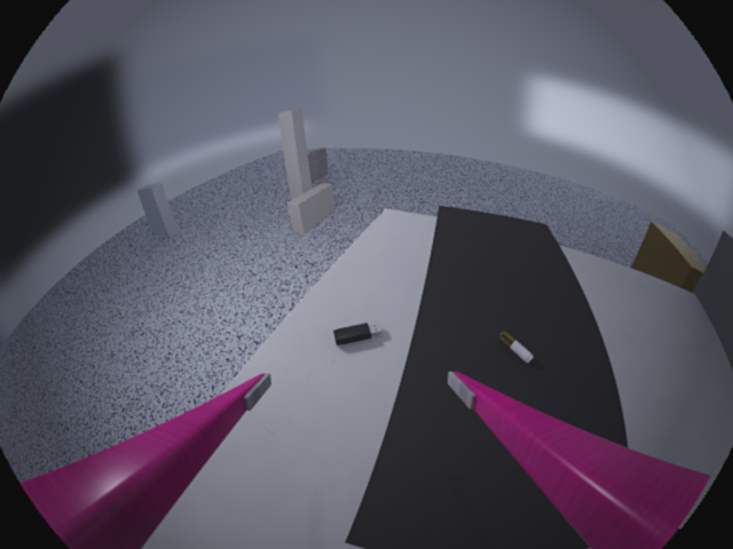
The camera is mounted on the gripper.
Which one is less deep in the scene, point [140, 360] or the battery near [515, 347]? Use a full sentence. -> Measured from the camera, the closer of point [140, 360] and the battery near [515, 347] is the battery near [515, 347].
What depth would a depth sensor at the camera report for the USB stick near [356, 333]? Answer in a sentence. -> The camera's distance to the USB stick near [356, 333] comes out to 0.250 m.
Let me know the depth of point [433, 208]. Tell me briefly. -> The camera's distance to point [433, 208] comes out to 2.029 m.
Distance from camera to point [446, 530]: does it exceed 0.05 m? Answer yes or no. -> yes
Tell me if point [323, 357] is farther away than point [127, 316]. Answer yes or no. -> no
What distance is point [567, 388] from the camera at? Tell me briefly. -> Measured from the camera, point [567, 388] is 0.179 m away.
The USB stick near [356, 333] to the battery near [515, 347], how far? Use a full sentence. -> The segment joining the USB stick near [356, 333] and the battery near [515, 347] has a length of 0.167 m.
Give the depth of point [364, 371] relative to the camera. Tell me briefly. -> Measured from the camera, point [364, 371] is 0.225 m away.
